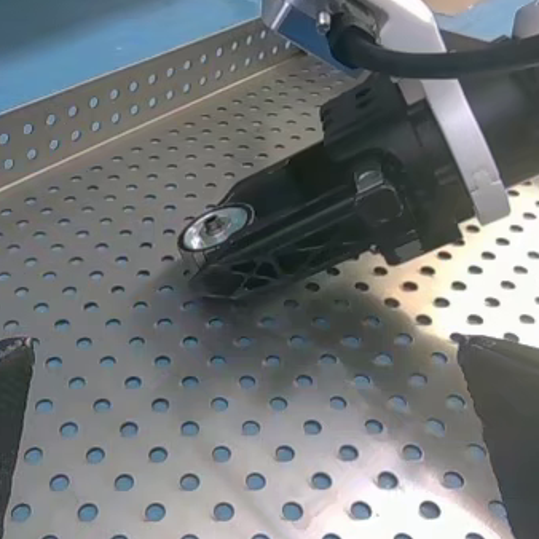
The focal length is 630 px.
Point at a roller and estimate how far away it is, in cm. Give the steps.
Location: (217, 225)
Endpoints: (181, 250), (247, 206)
Span in the image = sqrt((247 - 181)**2 + (250 - 206)**2) = 79 px
Actual span ~ 3.3 cm
Distance from the camera = focal length * actual span / span in the image = 630 * 3.3 / 79 = 26.3 cm
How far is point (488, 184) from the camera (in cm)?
19.5
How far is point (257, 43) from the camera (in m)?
0.41
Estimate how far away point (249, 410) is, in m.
0.22
